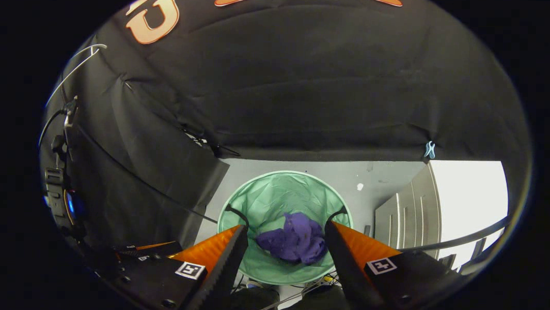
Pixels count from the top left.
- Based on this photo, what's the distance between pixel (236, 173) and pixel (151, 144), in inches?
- 22.2 in
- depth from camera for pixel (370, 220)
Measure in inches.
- 23.8 in
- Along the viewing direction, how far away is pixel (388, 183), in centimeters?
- 69.3 cm
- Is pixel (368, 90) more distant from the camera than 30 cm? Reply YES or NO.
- YES
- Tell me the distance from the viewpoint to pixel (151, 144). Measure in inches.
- 29.2 in
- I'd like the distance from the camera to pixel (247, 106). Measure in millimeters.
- 728 mm
